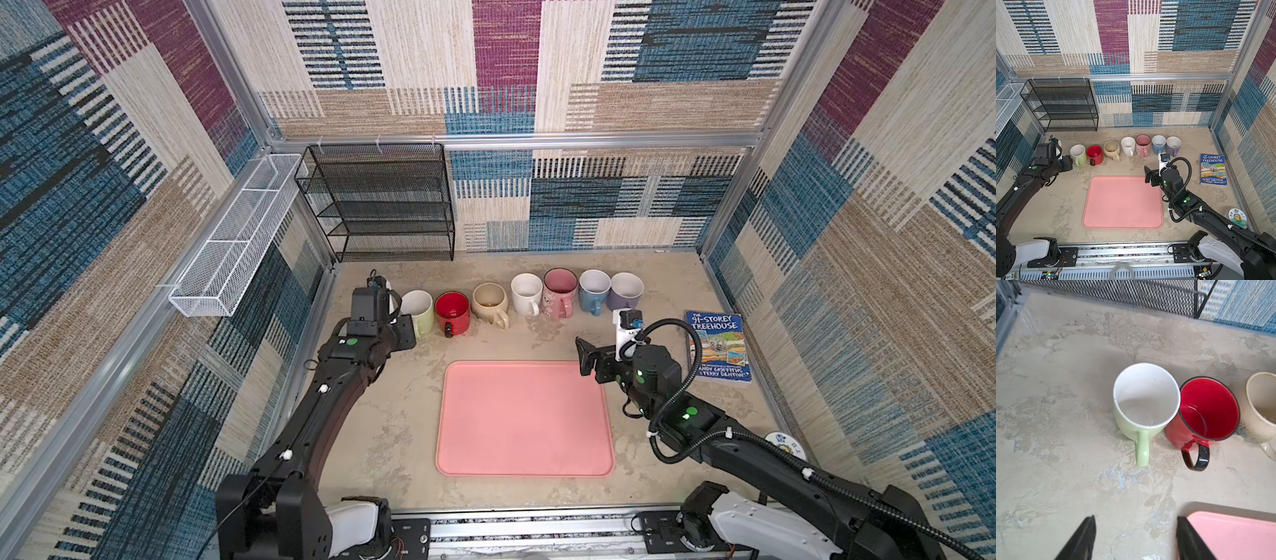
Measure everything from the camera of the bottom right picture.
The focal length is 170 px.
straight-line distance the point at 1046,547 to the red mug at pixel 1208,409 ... 30.1 cm.
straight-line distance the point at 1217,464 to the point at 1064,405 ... 28.0 cm.
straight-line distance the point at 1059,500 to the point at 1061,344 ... 26.8 cm.
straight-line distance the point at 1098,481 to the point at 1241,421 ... 22.8 cm.
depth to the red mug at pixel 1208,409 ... 27.9 cm.
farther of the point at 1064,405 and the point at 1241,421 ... The point at 1064,405.
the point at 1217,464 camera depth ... 28.9 cm.
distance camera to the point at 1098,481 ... 26.0 cm.
